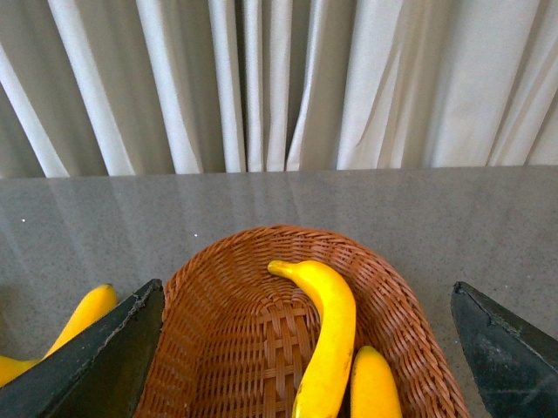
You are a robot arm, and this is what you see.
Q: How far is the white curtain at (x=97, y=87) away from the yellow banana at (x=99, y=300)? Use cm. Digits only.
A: 38.7
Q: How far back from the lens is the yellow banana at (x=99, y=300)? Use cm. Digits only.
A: 35.6
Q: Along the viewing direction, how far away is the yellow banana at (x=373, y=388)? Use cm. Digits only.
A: 25.7
